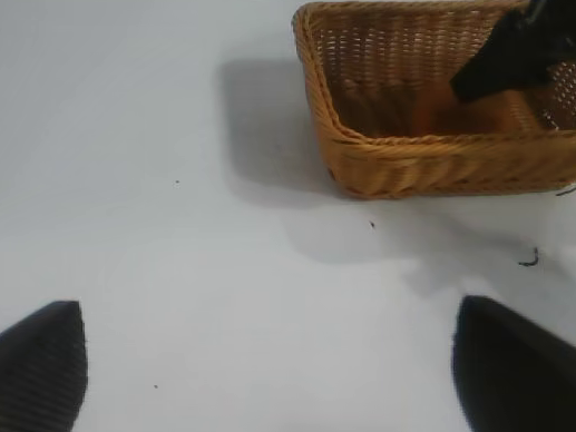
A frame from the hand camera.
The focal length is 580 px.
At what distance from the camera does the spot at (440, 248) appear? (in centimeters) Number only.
45.7
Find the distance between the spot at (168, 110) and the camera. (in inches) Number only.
21.1
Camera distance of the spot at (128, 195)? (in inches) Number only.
18.3
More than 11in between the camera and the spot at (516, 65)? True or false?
true
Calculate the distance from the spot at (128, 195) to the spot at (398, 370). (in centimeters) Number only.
24.8
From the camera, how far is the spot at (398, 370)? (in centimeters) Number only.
38.8
